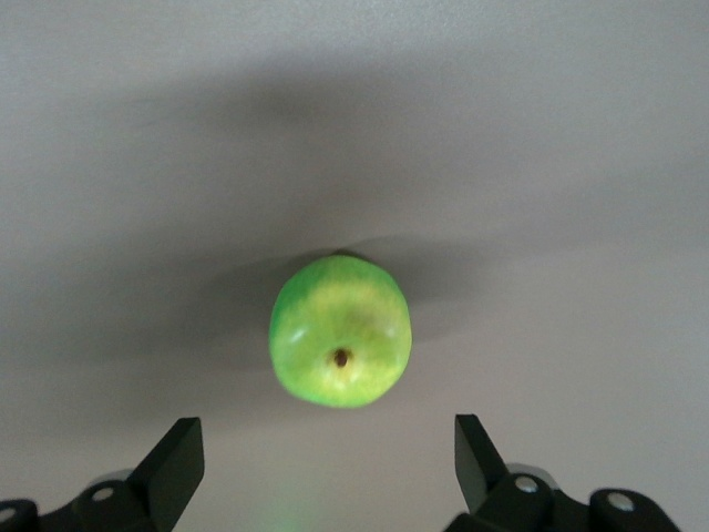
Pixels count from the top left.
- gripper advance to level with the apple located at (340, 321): 4.9 centimetres
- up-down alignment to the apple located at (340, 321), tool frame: up by 2.8 centimetres
